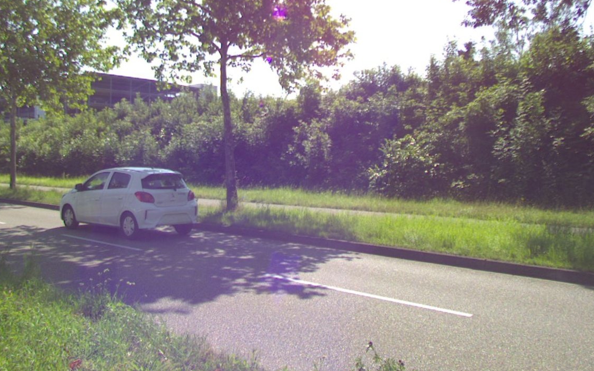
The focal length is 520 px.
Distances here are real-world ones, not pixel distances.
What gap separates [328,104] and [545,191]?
48.5ft

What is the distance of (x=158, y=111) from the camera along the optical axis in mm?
42643

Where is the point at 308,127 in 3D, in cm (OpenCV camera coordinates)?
(63, -325, 3009)

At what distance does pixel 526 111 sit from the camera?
71.6 feet

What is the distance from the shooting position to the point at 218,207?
1023 cm

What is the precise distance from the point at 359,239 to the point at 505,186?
43.4 feet

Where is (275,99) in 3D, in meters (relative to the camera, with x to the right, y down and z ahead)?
(-1.46, -5.51, 34.03)

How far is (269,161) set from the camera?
29.0 metres

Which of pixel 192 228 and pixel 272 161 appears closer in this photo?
pixel 192 228

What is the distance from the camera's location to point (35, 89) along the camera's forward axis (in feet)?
73.0

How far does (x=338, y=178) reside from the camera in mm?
24834

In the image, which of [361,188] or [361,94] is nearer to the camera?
[361,188]

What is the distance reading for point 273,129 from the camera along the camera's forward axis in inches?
1187

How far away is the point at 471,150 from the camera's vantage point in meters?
23.1

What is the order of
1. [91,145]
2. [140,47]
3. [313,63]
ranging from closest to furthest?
[313,63], [140,47], [91,145]

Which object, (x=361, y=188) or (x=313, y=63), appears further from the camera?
(x=361, y=188)

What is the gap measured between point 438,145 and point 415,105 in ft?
16.2

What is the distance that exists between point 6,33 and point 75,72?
361 cm

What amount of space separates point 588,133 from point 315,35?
33.3 ft

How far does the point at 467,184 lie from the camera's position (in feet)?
72.1

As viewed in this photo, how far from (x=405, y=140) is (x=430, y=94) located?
23.3 feet

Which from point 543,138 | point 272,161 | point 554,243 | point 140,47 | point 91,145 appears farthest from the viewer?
point 91,145

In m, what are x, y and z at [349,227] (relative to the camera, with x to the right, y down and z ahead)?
(1.11, 0.86, 11.48)
